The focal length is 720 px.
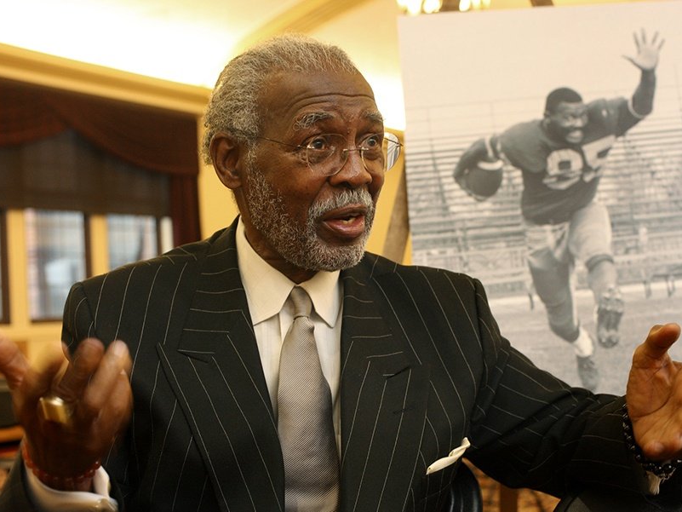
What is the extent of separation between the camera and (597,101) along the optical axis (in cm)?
193

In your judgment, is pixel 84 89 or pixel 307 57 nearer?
pixel 307 57

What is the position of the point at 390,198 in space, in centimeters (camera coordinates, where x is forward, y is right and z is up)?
(1105, 76, 88)

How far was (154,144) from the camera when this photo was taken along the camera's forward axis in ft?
26.8

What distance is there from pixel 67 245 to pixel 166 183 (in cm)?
136

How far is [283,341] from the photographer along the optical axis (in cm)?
140

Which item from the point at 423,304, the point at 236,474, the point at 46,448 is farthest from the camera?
the point at 423,304

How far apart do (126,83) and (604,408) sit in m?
7.30

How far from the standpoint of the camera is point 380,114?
147cm

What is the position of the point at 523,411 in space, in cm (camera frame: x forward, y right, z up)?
(146, 37, -32)

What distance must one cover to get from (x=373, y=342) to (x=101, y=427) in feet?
2.10

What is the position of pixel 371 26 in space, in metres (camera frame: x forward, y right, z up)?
(7.38, 0.32, 2.35)

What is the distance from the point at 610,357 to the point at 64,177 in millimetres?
6772

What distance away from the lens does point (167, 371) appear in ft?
4.24

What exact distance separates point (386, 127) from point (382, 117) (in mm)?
96

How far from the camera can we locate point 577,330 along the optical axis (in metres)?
1.87

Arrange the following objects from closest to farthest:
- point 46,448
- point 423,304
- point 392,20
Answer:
point 46,448, point 423,304, point 392,20

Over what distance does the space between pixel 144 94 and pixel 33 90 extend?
1246 mm

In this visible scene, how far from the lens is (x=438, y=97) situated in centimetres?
197

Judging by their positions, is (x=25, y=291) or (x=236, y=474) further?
(x=25, y=291)

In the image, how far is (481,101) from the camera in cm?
196

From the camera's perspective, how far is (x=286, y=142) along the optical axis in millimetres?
1452
